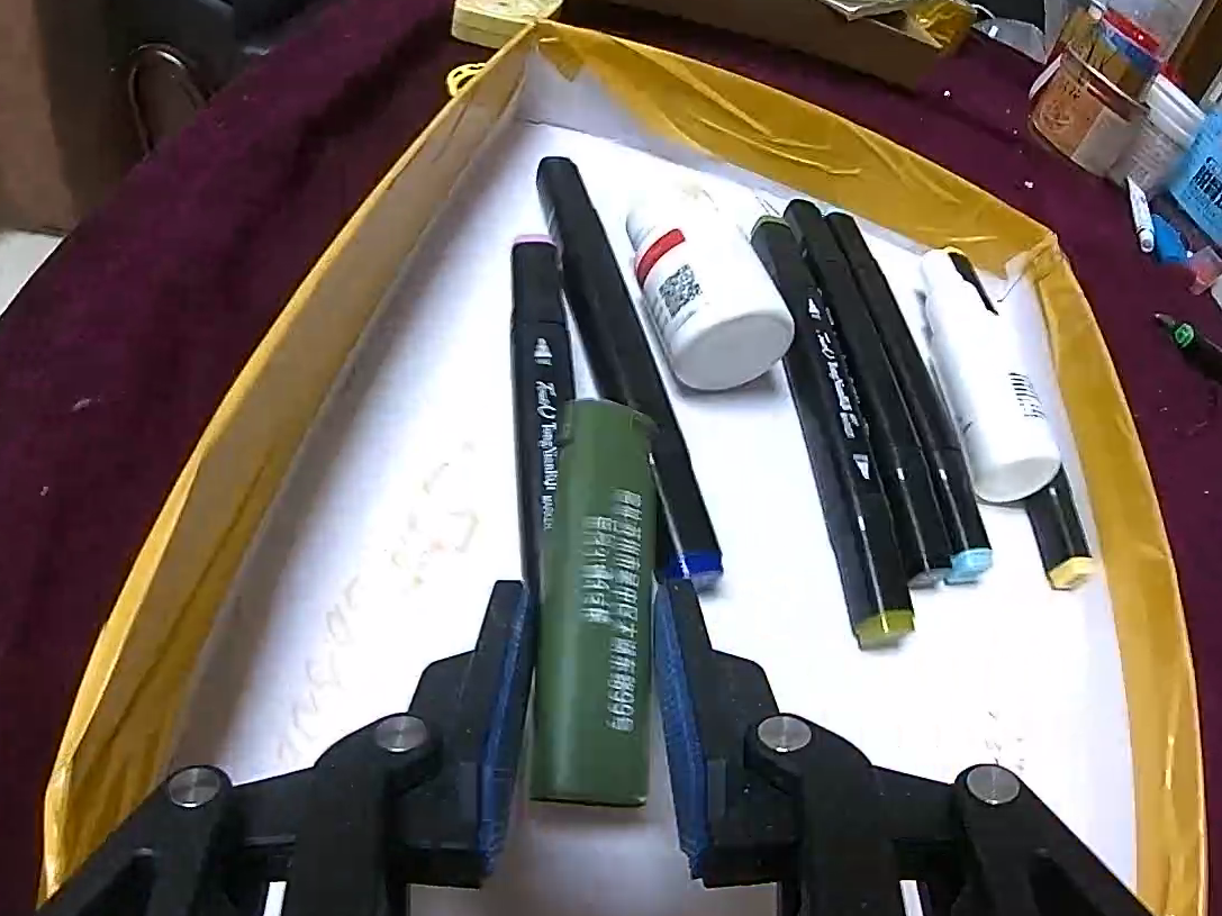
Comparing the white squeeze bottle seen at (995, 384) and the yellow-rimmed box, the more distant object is the white squeeze bottle.
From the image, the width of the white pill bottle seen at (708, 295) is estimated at 3.2 centimetres.
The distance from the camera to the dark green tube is 11.6 centimetres.
